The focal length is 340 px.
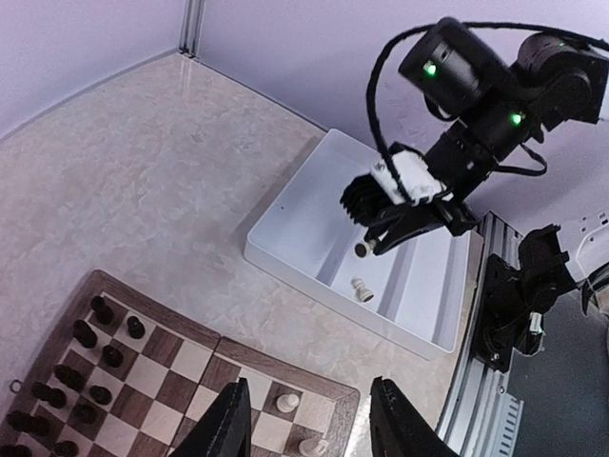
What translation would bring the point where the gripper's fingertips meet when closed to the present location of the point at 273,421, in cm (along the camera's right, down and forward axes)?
(-2.9, 11.5, 16.2)

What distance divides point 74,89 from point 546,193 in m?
0.88

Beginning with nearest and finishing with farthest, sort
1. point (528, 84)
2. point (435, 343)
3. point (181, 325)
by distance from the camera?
point (528, 84)
point (181, 325)
point (435, 343)

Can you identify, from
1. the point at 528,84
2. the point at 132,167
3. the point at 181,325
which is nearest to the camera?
the point at 528,84

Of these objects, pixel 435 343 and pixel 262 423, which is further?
pixel 435 343

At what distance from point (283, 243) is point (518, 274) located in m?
0.31

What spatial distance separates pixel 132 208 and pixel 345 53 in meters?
0.43

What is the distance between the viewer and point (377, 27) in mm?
481

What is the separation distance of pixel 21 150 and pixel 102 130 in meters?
0.13

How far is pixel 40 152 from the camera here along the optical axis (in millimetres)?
367

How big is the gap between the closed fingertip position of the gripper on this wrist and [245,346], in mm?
212

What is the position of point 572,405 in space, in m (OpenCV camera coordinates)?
(0.430, 0.284, 0.368)

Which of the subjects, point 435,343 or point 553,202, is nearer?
point 435,343

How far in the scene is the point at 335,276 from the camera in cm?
39.3

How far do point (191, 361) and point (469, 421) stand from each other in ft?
1.06

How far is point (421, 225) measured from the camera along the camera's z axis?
0.29 meters

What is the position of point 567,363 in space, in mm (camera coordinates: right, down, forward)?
(444, 227, 416)

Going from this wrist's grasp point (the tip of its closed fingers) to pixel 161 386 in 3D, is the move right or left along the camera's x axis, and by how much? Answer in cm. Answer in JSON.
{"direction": "left", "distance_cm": 12.3}

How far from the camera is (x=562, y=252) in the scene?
1.035 feet

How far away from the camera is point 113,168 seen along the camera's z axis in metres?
0.39

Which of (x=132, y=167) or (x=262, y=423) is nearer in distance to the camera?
(x=262, y=423)

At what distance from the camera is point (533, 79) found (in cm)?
20.3

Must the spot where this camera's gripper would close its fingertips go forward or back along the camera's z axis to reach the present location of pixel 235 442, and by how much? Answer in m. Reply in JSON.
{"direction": "back", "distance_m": 0.018}

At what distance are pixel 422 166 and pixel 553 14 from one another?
37.8 centimetres

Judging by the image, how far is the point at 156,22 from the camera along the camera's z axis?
545mm

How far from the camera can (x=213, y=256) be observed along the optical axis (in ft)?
1.20

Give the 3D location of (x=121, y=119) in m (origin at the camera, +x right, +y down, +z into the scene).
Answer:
(-0.285, -0.169, 0.448)
